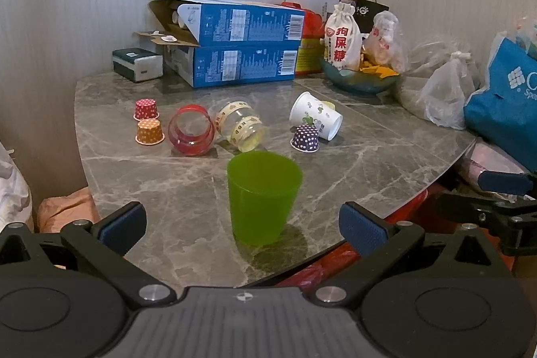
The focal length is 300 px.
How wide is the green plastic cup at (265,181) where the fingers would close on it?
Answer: Roughly 0.060 m.
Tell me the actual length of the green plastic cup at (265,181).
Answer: Roughly 0.098 m.
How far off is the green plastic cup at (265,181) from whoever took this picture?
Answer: Roughly 0.303 m.
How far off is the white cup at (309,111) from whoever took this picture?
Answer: Roughly 0.504 m.
